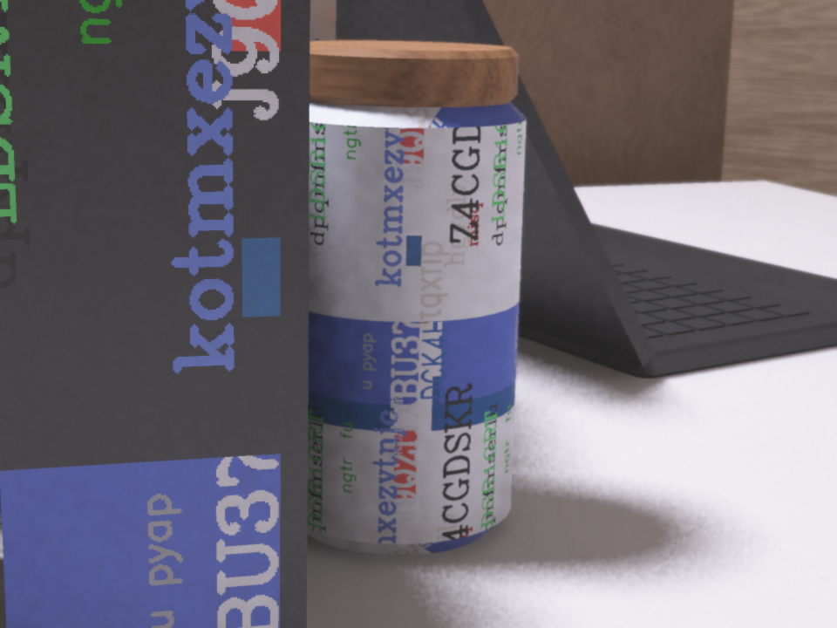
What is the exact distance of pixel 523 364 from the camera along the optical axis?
62.5 cm

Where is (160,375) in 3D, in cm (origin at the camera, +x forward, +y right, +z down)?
(28.1, -5.1, 1.2)

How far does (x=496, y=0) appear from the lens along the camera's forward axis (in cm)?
121.0

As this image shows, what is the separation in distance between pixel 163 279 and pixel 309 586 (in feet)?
0.461

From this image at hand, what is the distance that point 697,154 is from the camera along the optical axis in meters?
1.318

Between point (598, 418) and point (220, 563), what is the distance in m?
0.279

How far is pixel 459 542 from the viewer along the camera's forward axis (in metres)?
0.415

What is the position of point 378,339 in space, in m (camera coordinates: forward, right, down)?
(0.392, -0.011, 0.007)

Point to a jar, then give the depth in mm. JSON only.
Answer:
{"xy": [412, 292], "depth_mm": 389}

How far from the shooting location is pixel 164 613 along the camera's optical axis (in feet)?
0.960

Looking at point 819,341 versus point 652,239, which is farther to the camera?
point 652,239

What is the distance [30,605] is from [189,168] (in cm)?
9.3

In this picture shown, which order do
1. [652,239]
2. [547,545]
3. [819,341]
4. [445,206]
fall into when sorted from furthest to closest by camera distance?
[652,239]
[819,341]
[547,545]
[445,206]

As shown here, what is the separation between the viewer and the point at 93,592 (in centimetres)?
28.8

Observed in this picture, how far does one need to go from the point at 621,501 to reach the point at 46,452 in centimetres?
23.0

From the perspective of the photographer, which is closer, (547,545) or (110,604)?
(110,604)

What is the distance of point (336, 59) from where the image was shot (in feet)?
1.256

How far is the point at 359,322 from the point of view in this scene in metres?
0.392
